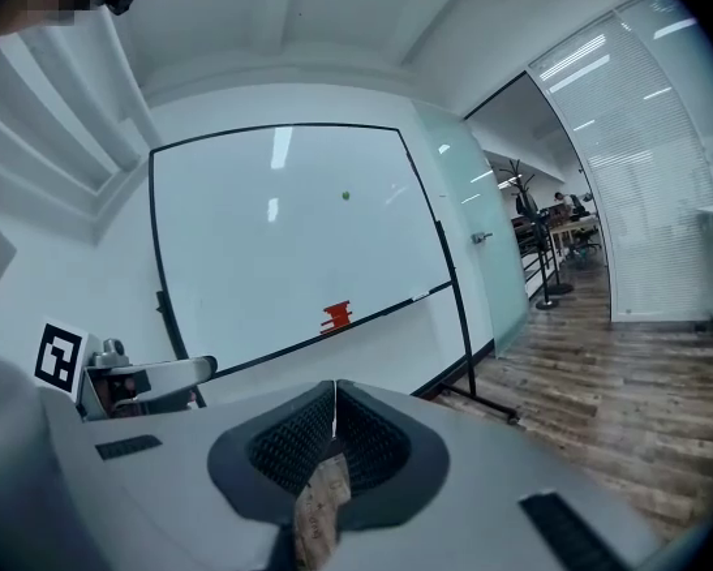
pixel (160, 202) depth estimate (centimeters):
47.4
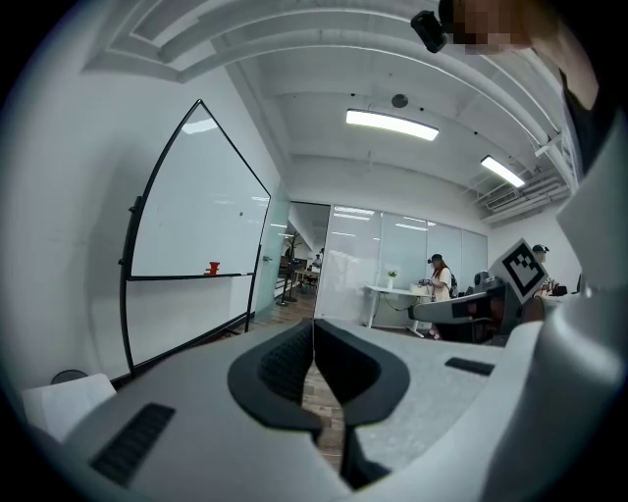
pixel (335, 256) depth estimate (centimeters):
295.3
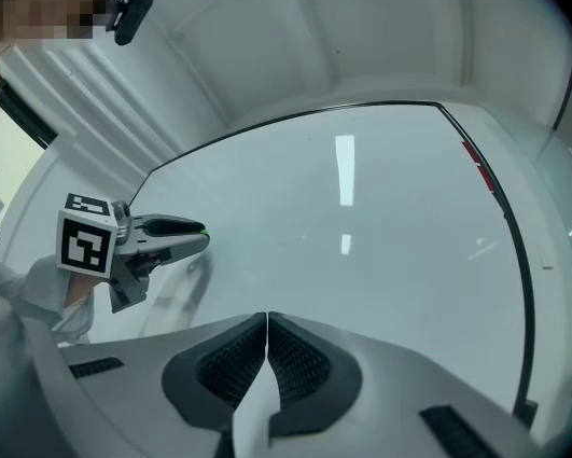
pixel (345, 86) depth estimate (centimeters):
142.6
